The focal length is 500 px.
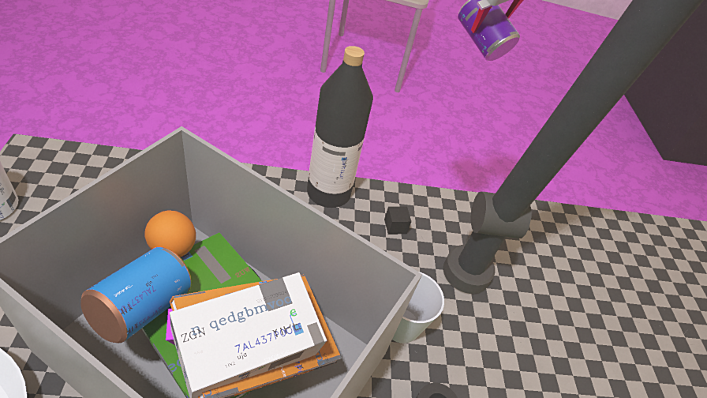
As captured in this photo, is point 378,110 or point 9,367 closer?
point 9,367

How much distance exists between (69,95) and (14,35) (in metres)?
0.53

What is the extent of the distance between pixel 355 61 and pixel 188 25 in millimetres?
2093

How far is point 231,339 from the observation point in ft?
1.76

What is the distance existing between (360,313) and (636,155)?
2197 millimetres

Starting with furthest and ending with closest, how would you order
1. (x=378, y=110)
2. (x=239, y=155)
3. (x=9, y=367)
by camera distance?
(x=378, y=110) → (x=239, y=155) → (x=9, y=367)

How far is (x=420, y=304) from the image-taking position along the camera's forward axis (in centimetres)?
79.7

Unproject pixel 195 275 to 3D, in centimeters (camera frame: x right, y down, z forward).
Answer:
(-22.4, 10.8, 70.3)

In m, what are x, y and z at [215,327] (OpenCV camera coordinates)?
(-0.150, 0.139, 0.540)

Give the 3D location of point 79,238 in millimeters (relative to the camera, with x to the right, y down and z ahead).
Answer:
(-355, 52, 644)

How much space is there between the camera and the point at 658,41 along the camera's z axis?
0.47 m

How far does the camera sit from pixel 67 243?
2.068 feet

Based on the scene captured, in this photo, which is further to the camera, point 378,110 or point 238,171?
point 378,110

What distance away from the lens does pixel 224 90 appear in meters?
2.23

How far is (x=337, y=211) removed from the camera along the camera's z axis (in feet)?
3.11

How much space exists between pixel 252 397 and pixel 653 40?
2.089 feet

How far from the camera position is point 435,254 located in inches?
36.01

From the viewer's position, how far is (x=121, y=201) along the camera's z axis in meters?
0.68

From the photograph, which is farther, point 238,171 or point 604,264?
point 604,264

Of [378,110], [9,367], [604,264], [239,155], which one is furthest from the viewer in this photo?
[378,110]

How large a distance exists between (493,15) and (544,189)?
136.1 cm

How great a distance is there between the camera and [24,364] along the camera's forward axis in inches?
26.46

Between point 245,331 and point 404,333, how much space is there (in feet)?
0.94
